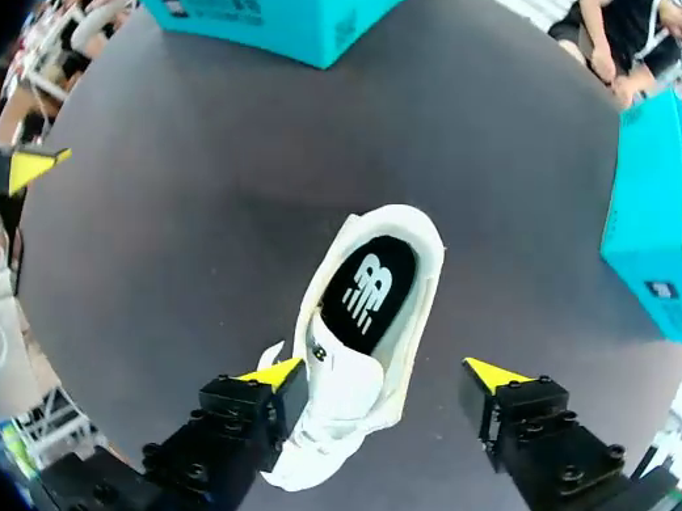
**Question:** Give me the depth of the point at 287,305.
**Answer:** 10.1 inches

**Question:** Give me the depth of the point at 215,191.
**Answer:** 10.3 inches

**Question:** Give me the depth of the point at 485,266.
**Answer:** 9.9 inches

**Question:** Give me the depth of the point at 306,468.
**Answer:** 7.1 inches

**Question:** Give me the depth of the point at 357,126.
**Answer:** 10.2 inches

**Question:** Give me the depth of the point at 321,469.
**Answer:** 7.3 inches

